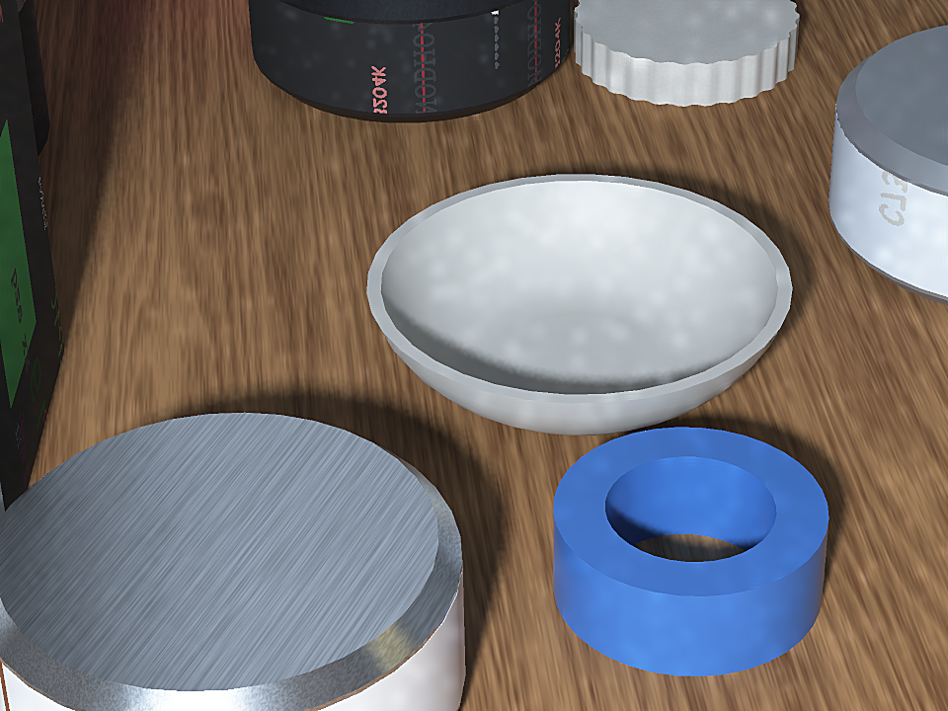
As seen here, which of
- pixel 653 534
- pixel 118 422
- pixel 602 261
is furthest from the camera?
pixel 602 261

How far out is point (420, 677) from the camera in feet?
1.33

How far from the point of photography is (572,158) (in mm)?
597

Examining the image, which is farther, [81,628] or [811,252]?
[811,252]

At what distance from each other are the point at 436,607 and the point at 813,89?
10.36 inches

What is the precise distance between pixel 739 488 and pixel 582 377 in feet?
0.20

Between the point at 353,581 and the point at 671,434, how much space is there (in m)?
0.09

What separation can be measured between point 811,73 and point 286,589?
28.0 cm

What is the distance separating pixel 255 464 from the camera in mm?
436

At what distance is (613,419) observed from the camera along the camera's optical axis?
476 mm

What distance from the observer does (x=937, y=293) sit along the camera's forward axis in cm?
53.4

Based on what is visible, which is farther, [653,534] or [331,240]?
[331,240]

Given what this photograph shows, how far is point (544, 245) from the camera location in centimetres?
54.2

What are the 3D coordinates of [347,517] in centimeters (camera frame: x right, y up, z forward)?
(-2.2, -2.9, 42.3)

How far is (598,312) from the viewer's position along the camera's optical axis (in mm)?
532

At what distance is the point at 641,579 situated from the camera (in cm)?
43.2

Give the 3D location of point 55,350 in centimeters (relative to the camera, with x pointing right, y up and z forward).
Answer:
(-9.0, 0.1, 51.9)

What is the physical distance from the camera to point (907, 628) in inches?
17.68

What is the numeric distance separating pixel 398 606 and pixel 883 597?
0.345 feet

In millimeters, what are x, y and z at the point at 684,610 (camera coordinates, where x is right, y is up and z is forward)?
(38, -46, 430)

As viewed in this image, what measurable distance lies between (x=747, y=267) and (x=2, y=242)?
0.526ft

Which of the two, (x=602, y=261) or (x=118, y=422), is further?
(x=602, y=261)

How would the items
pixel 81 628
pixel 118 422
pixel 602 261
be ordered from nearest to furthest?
pixel 81 628 → pixel 118 422 → pixel 602 261
